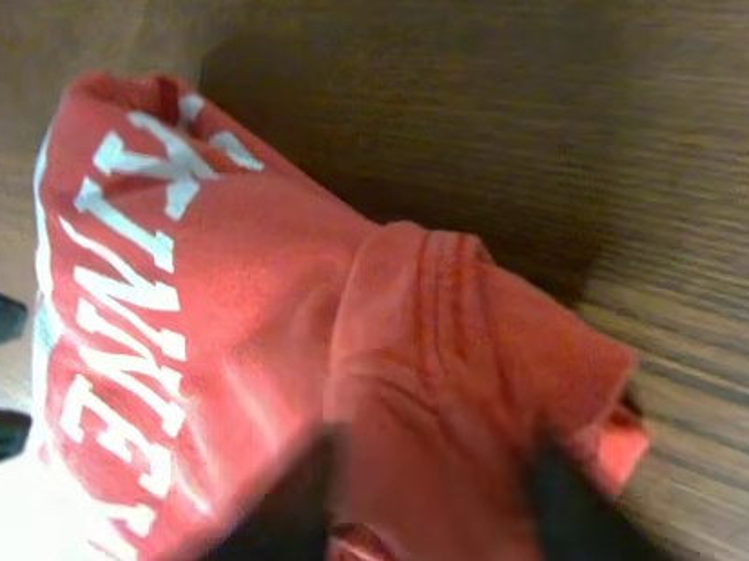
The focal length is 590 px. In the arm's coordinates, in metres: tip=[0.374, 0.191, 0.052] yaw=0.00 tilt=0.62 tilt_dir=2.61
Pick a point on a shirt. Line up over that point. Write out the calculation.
Shirt: pixel (222, 331)
Where the gripper would land: (432, 453)
Offset right in the picture: about -0.064 m
Offset up in the picture: about 0.008 m
Picture right, in the arm's axes = (cos(yaw), sin(yaw)) = (cos(0.00), sin(0.00)) = (1.000, 0.000)
Picture up, in the arm's axes = (-sin(yaw), cos(yaw)) = (0.000, 1.000)
Move = offset right * picture right + offset up * picture up = -0.064 * (1.000, 0.000) + 0.008 * (0.000, 1.000) = (-0.064, 0.008) m
Target = tip + move = (0.374, 0.191) + (-0.064, 0.008) = (0.310, 0.199) m
Distance to move = sqrt((-0.064)^2 + 0.008^2) = 0.064 m
Lined up before the move (within 0.02 m)? 0.064 >= 0.02, so no
